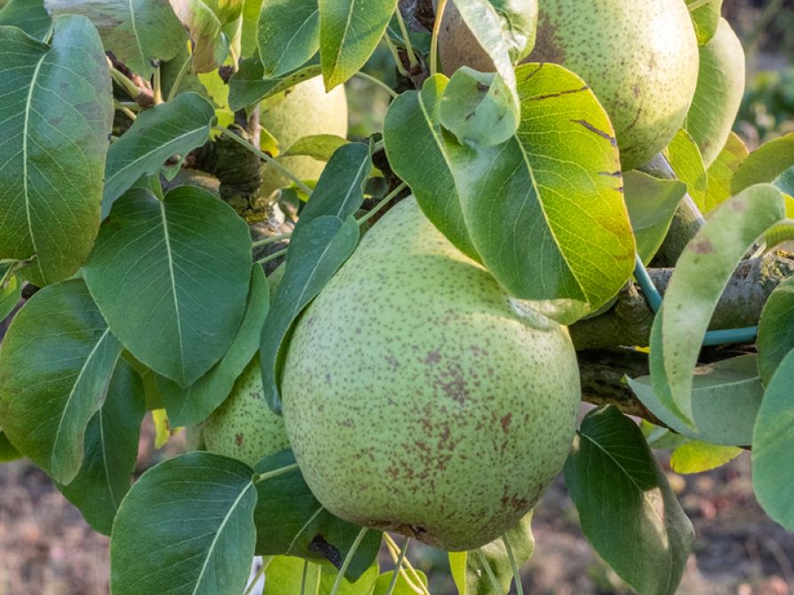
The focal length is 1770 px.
How wide is the green leaf at (548, 197) from the gripper's point of view? Report lengths in millimeters. Return JSON.
=> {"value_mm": 53}
How far apart, point to point, are the green pear at (426, 392) and the green leaf at (548, 197)? Report lengths in millimeters. Return JSON.
=> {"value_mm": 65}
How much jaw opening does the green pear at (426, 392) require? Report lengths in millimeters. Return JSON.
=> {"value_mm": 86}
Find the distance between the green pear at (426, 392) and the camera. Report lengths in millimeters. Return JSON.
=> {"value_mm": 502}
